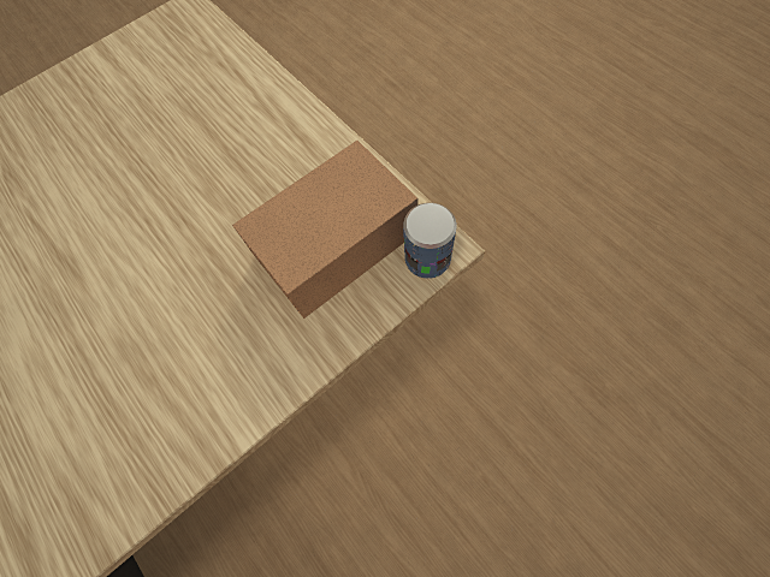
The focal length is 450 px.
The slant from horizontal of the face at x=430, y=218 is 0 degrees.
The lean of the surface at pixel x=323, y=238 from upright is 90 degrees.
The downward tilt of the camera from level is 67 degrees.
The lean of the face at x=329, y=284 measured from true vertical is 0 degrees.
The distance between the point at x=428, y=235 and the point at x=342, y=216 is 5 inches.
